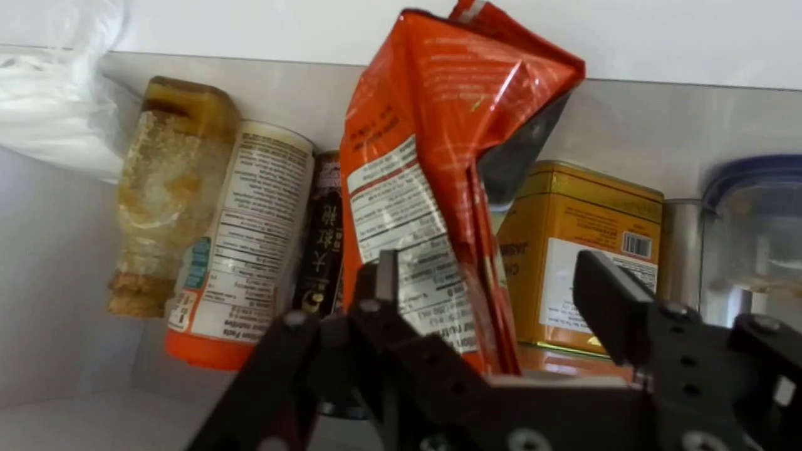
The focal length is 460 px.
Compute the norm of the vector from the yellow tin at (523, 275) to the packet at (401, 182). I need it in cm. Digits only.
10.3
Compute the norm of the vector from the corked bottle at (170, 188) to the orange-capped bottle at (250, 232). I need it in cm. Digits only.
5.2
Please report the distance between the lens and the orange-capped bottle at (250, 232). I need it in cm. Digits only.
27.0
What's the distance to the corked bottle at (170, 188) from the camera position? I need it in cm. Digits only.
23.4
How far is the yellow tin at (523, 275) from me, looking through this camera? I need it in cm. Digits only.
23.4
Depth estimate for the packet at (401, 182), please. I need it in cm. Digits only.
16.3
